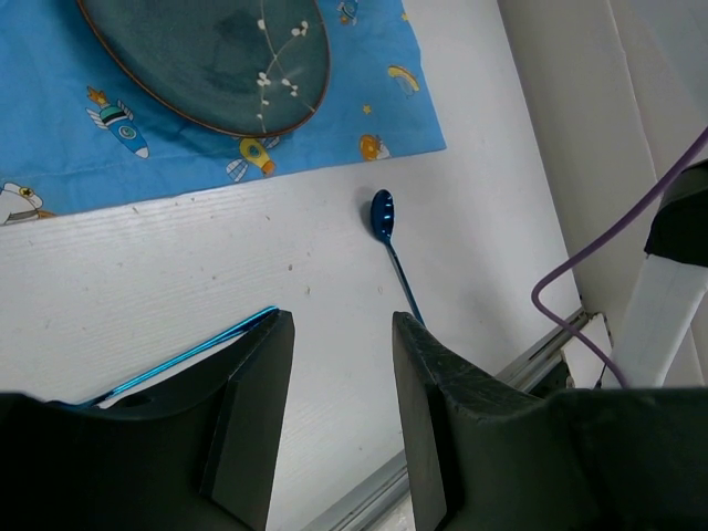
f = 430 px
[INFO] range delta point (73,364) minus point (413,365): 17 centimeters
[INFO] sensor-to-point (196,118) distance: 32 centimeters
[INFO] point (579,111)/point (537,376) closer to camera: point (537,376)
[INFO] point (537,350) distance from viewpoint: 64 centimeters
